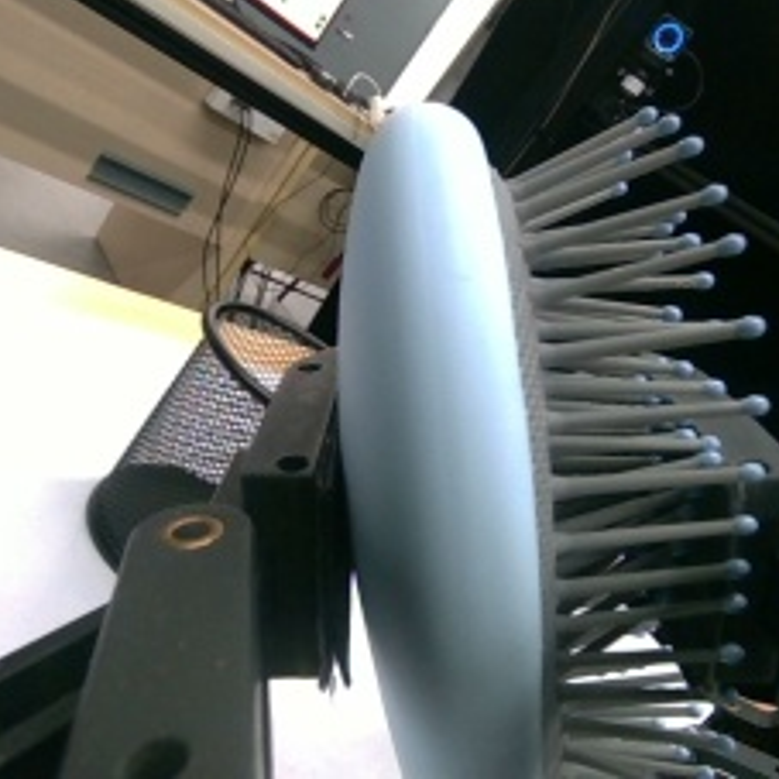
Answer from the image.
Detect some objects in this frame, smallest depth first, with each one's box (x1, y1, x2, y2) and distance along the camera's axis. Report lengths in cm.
black mesh basket: [117, 302, 323, 484], 26.9 cm
white power strip: [206, 89, 285, 144], 147.1 cm

